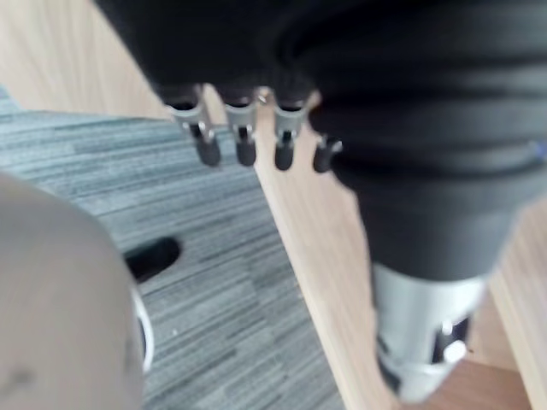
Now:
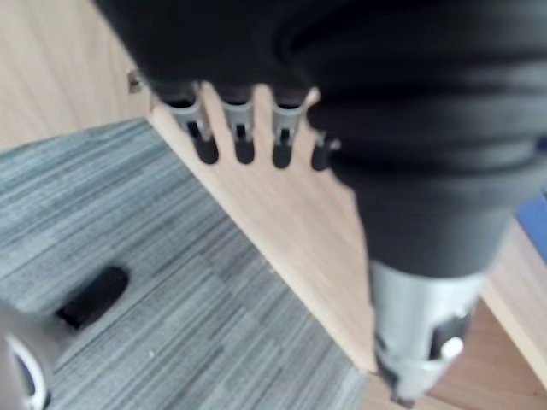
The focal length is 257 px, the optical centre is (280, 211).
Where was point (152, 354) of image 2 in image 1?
[175, 333]
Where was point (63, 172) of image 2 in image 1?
[162, 150]
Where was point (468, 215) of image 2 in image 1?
on the gripper
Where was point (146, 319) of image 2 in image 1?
[181, 299]
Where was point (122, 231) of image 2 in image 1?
[189, 214]
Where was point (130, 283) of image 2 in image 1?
[179, 260]
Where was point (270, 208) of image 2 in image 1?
[318, 237]
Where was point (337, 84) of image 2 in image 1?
on the gripper
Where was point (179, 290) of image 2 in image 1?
[216, 283]
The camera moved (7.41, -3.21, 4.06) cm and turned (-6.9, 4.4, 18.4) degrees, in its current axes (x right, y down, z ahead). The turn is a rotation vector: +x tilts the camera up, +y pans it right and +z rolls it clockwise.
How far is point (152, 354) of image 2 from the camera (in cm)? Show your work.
Same point in image 1: (175, 333)
Lens distortion: small
With the camera's turn undone = (175, 333) rotated by (6.9, -4.4, -18.4) degrees = (197, 329)
Shift in x = 197 − 152 = 45 px
Pixels from centre = 197 − 280 = -83 px
Depth = (focal length × move right − pixels from centre × move ahead) ÷ shift = (257 × 7.41 − (-83) × 4.06) ÷ 45 = (1904.37 − (-336.98)) ÷ 45 = 2241.35 ÷ 45 = 49.8 cm
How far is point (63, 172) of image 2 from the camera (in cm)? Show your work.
Same point in image 1: (162, 150)
Lens distortion: small
With the camera's turn undone = (162, 150) rotated by (6.9, -4.4, -18.4) degrees = (114, 161)
Shift in x = 114 − 63 = 51 px
Pixels from centre = 114 − 280 = -166 px
Depth = (focal length × move right − pixels from centre × move ahead) ÷ shift = (257 × 7.41 − (-166) × 4.06) ÷ 51 = (1904.37 − (-673.96)) ÷ 51 = 2578.33 ÷ 51 = 50.6 cm
